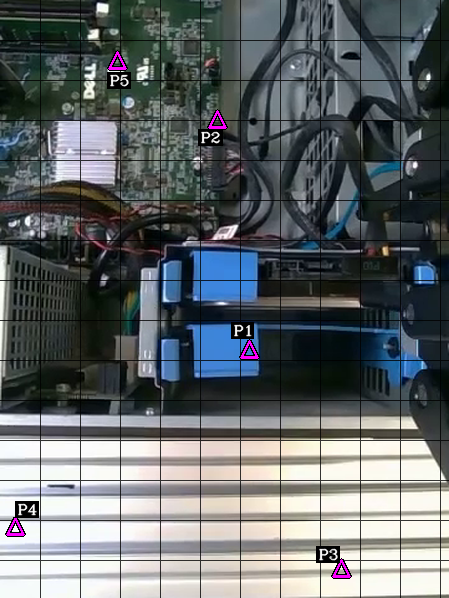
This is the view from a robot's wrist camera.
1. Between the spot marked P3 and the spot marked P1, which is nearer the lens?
The spot marked P1
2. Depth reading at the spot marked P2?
345mm
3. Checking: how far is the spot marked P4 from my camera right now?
337mm
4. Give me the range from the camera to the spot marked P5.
345mm
